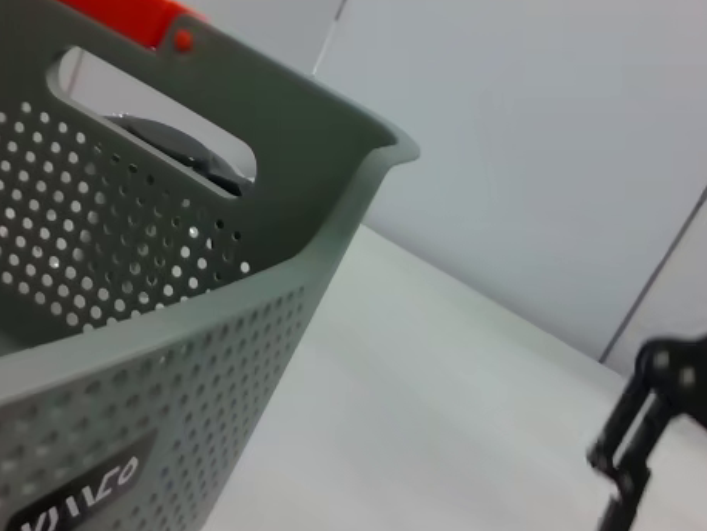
1. Guess how far the surface at <581, 218> is from the lens. In centimetres, please.
89.5 centimeters
2. Guess how far the surface at <386, 71> is from the lens. In centimetres, please.
92.7 centimeters
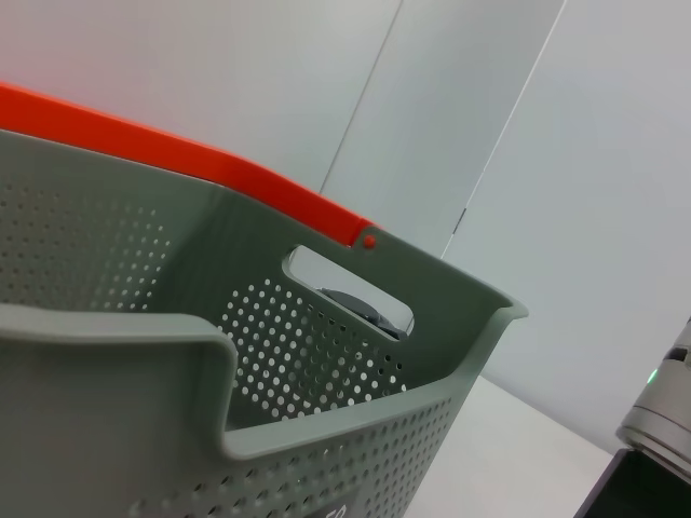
3. Guess how far the surface at <177, 44> is from the lens. In centimetres, please.
45.5 centimeters
4. Guess how far the surface at <242, 67> is from the lens. In centimetres, please.
51.0 centimeters
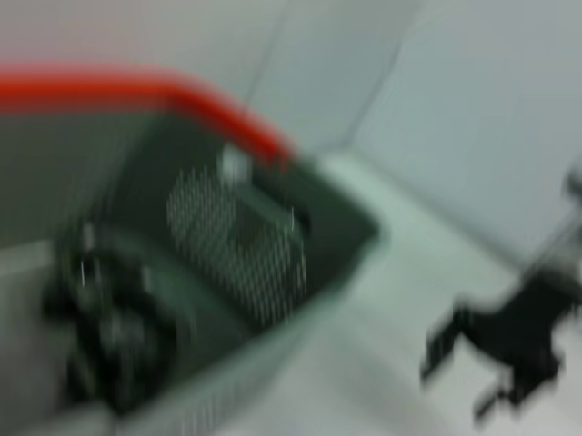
5. Guess how far the surface at <183, 158> is from the lens. In centimetres, please.
52.3 centimeters
6. Guess how far the surface at <324, 377> is from the lens. In centimetres, please.
52.3 centimeters
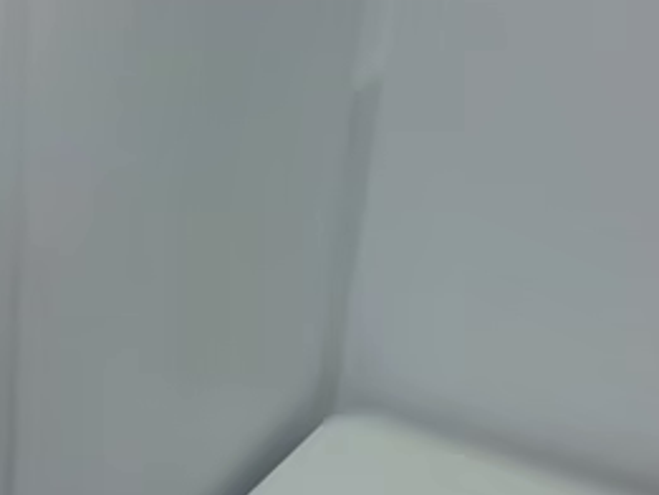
7. Guess how far the surface at <309, 122> is from the lens. In centimetres, please.
81.2 centimeters
8. Guess how far the surface at <650, 455> is from the lens. In centimetres, please.
91.3 centimeters
